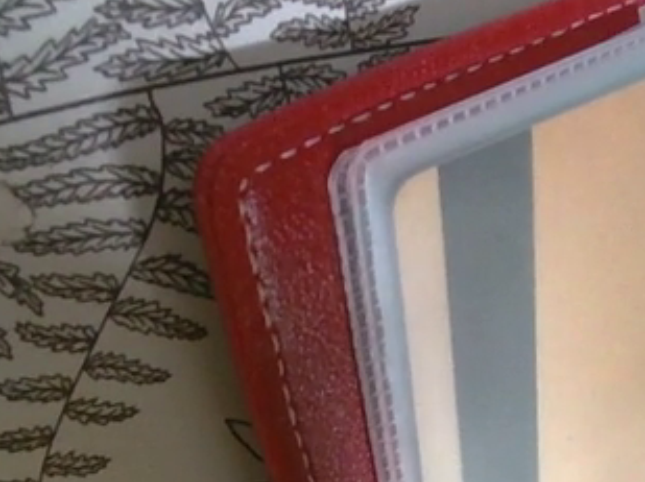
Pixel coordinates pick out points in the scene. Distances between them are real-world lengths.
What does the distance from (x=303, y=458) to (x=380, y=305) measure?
1.9 centimetres

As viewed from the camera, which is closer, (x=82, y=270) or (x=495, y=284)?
(x=82, y=270)

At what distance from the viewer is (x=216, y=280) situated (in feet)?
0.253

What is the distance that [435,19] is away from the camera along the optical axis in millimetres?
87

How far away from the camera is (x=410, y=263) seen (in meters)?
0.085

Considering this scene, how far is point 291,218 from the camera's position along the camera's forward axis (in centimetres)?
7.8

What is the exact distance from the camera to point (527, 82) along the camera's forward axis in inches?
3.52

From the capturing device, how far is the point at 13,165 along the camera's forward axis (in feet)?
0.221

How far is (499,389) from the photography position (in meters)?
0.099

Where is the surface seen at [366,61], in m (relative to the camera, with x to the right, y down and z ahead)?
(0.004, -0.018, 0.084)

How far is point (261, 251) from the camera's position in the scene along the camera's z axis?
3.03 inches

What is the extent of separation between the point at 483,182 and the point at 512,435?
35 millimetres

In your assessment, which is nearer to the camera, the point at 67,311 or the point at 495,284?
the point at 67,311

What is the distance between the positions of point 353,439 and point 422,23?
0.147 feet

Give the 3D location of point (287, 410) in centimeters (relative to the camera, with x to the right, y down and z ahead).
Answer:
(-0.4, 1.8, 8.3)

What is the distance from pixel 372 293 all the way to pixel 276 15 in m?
0.029

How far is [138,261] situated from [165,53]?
19 mm

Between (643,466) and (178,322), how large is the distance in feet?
0.278

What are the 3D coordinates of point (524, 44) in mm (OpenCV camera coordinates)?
(21, -21, 89)

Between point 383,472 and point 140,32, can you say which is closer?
point 140,32

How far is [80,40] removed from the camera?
68 mm
